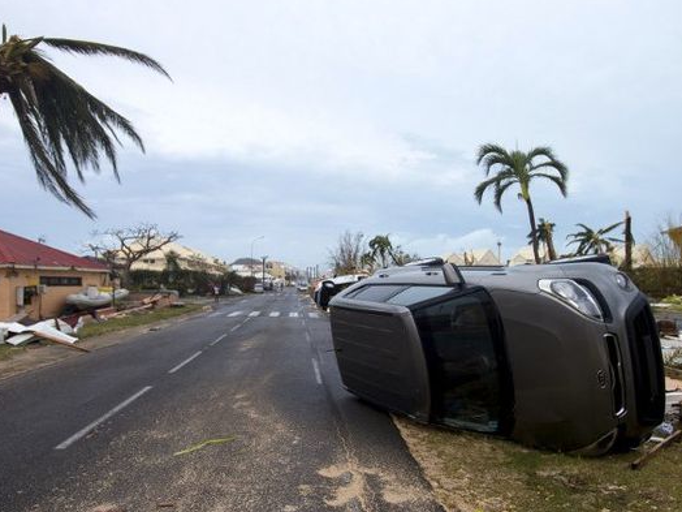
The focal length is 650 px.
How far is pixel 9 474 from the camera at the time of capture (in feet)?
18.7

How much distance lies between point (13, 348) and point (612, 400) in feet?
57.2

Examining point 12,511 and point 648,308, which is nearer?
point 12,511

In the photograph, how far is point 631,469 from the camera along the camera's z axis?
5106 mm

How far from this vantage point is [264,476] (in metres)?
5.47

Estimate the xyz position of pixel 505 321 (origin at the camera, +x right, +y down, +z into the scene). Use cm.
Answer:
(144, 57, 569)

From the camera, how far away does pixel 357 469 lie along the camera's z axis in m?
5.63

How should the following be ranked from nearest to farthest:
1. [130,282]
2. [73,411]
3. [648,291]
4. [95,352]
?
[73,411] < [95,352] < [648,291] < [130,282]

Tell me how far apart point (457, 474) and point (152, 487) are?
8.11 ft

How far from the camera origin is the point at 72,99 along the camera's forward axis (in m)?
14.8

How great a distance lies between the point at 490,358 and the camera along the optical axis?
5742 mm

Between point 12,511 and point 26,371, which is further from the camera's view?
point 26,371

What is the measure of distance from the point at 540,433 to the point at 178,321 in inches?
1066

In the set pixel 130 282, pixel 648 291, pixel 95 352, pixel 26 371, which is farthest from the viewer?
pixel 130 282

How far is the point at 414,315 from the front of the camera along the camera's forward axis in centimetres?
613

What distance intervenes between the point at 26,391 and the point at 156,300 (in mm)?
32223

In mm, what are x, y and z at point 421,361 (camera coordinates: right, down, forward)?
(748, 985, 6072)

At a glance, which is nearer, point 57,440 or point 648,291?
point 57,440

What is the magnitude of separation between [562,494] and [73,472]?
13.3 ft

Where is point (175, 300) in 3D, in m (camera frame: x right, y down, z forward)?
(-11.74, 3.13, 46.00)

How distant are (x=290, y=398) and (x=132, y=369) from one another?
5312 millimetres

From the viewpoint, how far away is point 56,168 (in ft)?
49.5

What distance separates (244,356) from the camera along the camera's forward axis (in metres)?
15.0
